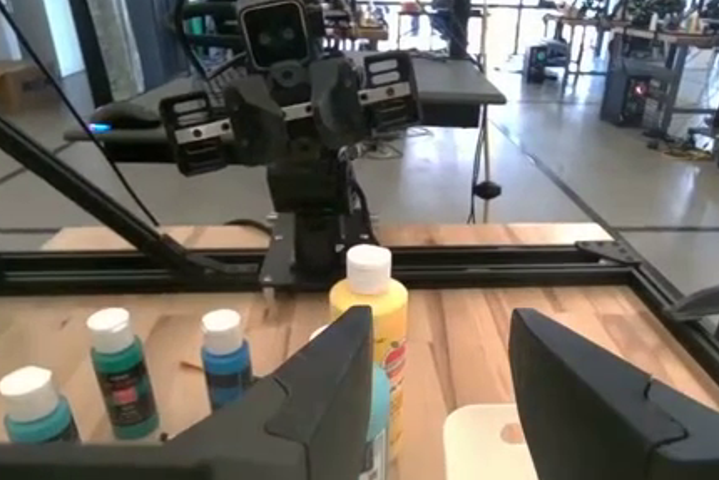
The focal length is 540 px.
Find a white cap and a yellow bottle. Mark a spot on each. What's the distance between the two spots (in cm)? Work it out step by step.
White cap: at (25, 387), depth ≈ 31.0 cm
Yellow bottle: at (372, 288), depth ≈ 32.3 cm
Offset in the image plane ≈ 20.7 cm
Depth offset = 32.3 - 31.0 = 1.3 cm
Straight-line distance = sqrt(offset in the image plane^2 + depth offset^2) = sqrt(20.7^2 + 1.3^2) = 20.7 cm
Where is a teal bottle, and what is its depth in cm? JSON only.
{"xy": [119, 358], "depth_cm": 37.5}
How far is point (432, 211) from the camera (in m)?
3.099
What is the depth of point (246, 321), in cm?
55.1
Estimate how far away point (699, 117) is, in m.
4.393
